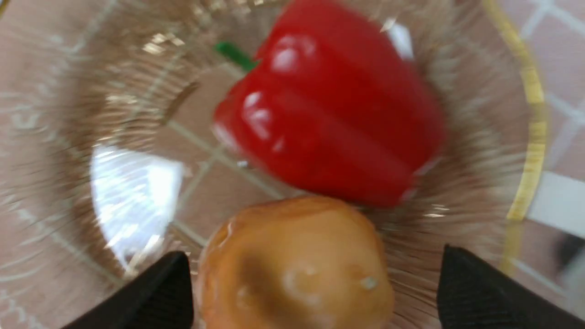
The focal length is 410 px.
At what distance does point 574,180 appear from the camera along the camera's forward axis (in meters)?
0.208

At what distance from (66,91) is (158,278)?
14.5cm

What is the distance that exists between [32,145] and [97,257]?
2.41 inches

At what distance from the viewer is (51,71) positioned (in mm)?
199

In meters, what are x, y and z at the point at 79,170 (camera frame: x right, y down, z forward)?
(-0.100, 0.001, 0.195)

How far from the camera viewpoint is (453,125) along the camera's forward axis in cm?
20.6

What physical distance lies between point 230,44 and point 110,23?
5.9cm

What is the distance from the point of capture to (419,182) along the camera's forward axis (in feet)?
0.669

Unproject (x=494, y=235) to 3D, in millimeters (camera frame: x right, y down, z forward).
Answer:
(99, 33, 204)

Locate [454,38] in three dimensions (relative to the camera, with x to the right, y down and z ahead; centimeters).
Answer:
(8.2, -6.5, 20.9)

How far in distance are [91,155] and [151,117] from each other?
0.109ft

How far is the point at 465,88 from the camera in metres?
0.208

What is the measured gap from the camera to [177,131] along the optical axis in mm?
199

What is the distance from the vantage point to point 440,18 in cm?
21.0

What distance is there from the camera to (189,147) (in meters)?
0.198

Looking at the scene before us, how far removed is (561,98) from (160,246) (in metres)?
0.213

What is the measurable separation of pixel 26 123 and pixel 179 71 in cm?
7.5

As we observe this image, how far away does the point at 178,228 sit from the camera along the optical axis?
0.636ft
